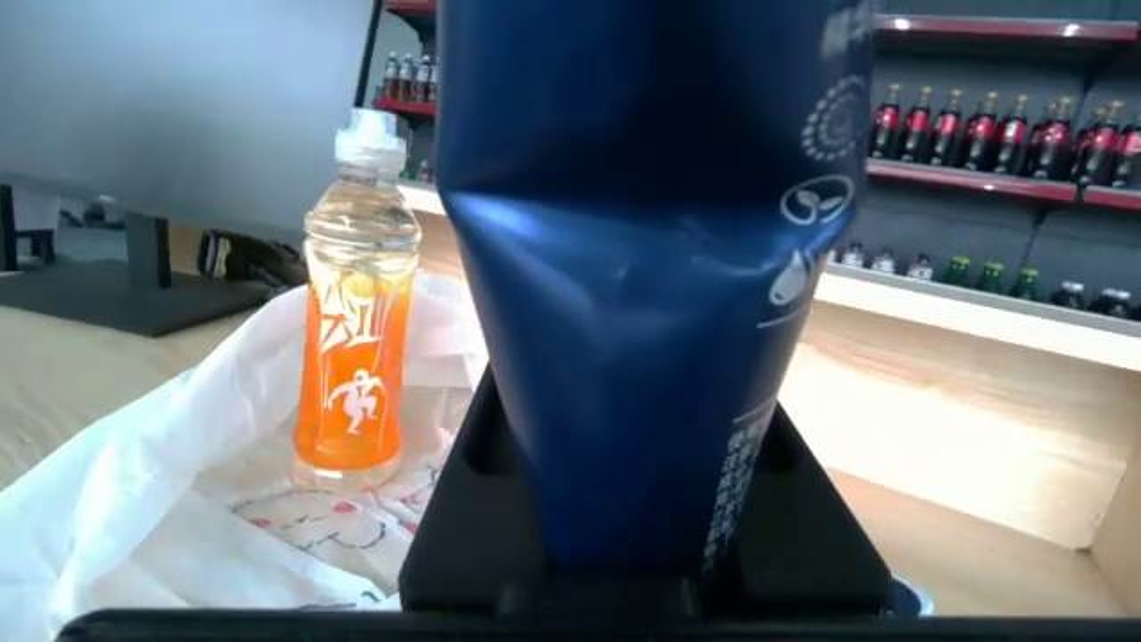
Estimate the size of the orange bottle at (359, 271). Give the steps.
Actual span ≈ 23.1 cm
Opposite edges: (349, 491), (368, 111)
Span in pixels = √((368 - 349)² + (491 - 111)²) = 380 px
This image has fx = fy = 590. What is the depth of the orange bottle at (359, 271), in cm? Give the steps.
Depth = focal length · actual span / span in pixels = 590 · 23.1 / 380 = 35.9 cm
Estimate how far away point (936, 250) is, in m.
1.608
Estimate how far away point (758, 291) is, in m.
0.052
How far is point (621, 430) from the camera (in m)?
0.059
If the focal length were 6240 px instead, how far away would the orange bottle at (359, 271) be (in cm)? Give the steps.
Depth = focal length · actual span / span in pixels = 6240 · 23.1 / 380 = 379.3 cm
